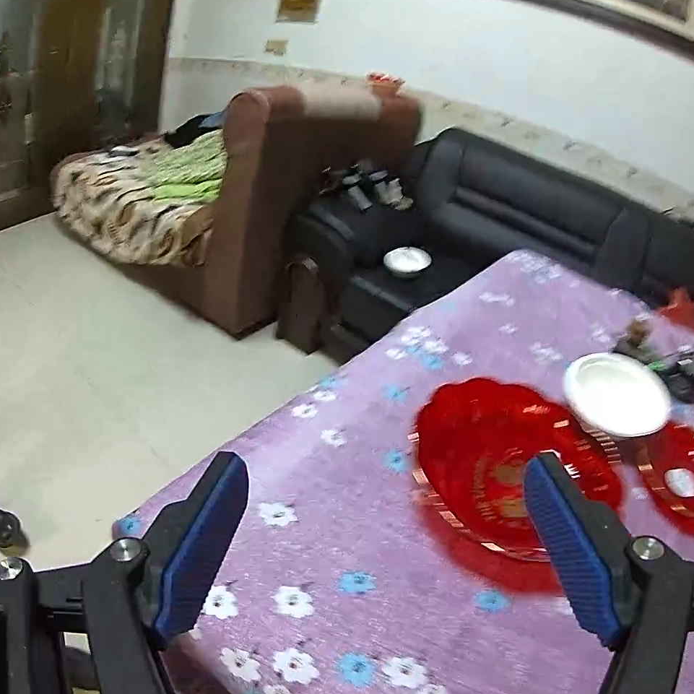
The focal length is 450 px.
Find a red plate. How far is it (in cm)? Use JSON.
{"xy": [479, 430], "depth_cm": 42.9}
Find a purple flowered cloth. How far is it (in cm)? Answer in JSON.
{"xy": [342, 626], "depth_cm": 24.8}
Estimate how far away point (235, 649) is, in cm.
21.8
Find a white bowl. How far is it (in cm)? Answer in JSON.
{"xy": [614, 394], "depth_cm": 51.0}
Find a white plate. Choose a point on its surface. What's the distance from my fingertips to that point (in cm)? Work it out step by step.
Where the fingertips would meet: at (385, 454), depth ≈ 13.1 cm
White plate: at (406, 261), depth ≈ 145.6 cm
Forward = object depth − fingertip depth = 145.6 − 13.1 = 132.5 cm
Right of the fingertips ≈ 6.9 cm
Down from the fingertips ≈ -29.2 cm
Straight-line distance = √(forward² + right² + down²) = √(132.5² + 6.9² + (-29.2)²) = 135.9 cm
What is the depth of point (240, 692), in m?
0.196
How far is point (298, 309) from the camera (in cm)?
164.0
